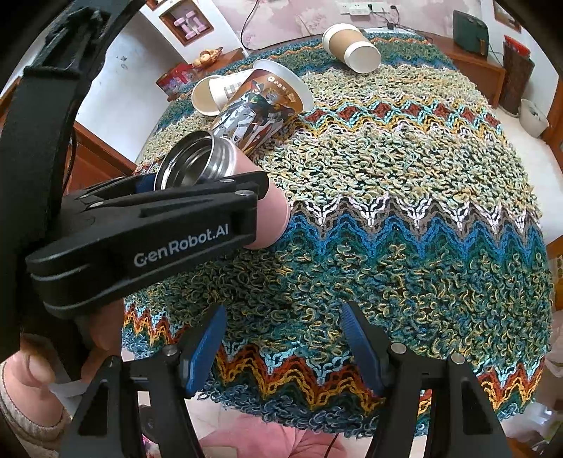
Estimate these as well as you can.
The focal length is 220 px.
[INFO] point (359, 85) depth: 8.5 inches
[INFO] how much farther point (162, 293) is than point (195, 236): 6.4 inches
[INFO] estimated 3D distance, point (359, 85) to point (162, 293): 14.4 inches
